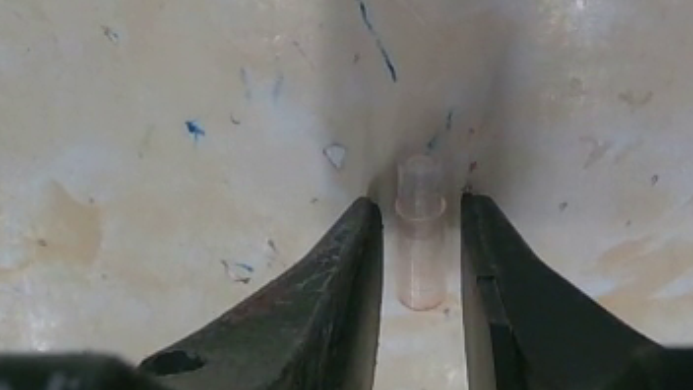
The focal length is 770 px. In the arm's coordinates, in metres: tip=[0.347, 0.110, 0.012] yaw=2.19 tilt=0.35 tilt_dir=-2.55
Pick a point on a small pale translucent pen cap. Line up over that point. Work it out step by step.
Small pale translucent pen cap: at (422, 203)
Spot straight below the gripper: (421, 201)
Gap right in the picture ~ 0.000 m
Gap up in the picture ~ 0.000 m
Picture right, in the arm's axes = (cos(yaw), sin(yaw)) = (cos(2.19), sin(2.19)) = (-0.580, 0.814)
Picture up, in the arm's axes = (-sin(yaw), cos(yaw)) = (-0.814, -0.580)
Move = gap right * picture right + gap up * picture up = 0.000 * (-0.580, 0.814) + 0.000 * (-0.814, -0.580) = (0.000, 0.000) m
Goal = tip + move = (0.347, 0.110) + (0.000, 0.000) = (0.347, 0.110) m
Distance to move = sqrt(0.000**2 + 0.000**2) = 0.000 m
Lined up already (within 0.02 m)? 0.000 < 0.02, so yes
